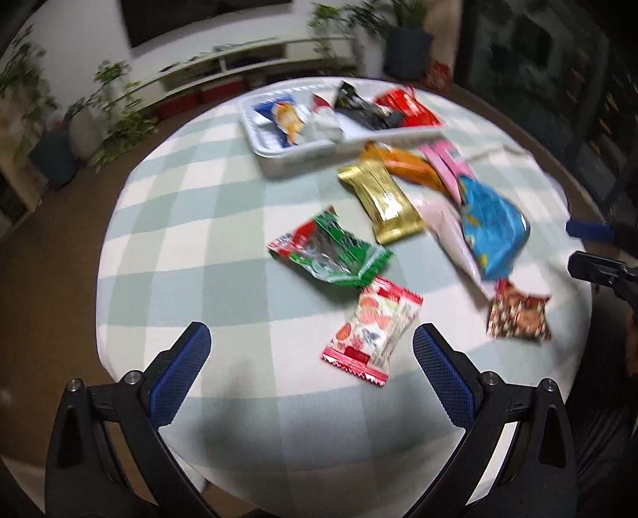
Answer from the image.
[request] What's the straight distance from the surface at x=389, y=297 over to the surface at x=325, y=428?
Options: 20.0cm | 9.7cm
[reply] 9.7cm
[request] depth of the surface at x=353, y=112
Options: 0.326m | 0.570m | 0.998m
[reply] 0.326m
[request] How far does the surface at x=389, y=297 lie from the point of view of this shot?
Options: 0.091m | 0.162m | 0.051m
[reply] 0.162m
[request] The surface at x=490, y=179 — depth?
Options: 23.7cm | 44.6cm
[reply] 23.7cm
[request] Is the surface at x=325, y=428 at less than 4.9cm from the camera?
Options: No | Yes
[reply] No
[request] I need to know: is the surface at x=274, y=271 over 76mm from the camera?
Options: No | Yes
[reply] Yes
